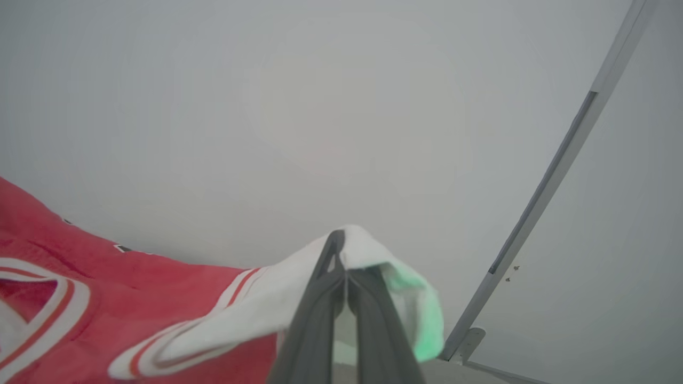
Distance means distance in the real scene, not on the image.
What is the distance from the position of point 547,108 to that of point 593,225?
250 millimetres

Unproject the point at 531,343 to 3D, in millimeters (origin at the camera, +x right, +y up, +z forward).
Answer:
(461, -366, 605)

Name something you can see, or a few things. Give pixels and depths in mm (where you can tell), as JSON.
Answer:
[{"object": "garment", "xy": [79, 298]}, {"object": "bar", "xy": [531, 222], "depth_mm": 464}]

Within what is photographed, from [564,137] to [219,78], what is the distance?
1.807 ft

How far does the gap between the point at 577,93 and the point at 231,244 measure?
2.246 feet

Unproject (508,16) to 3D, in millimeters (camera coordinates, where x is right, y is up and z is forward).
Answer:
(218, 228, 324)

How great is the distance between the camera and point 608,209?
1.392ft

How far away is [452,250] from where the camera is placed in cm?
50.7

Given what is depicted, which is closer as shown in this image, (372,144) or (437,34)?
(437,34)

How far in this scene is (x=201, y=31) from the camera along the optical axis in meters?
0.402

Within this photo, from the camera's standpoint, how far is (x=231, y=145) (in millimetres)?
481

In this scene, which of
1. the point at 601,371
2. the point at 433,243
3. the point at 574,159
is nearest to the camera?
the point at 574,159

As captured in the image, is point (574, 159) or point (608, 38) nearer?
point (608, 38)

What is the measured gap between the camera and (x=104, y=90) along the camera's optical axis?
18.67 inches

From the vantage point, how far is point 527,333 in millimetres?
591

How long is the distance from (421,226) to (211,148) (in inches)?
16.66

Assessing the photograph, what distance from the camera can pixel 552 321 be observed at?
564 millimetres

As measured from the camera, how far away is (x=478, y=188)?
439 mm
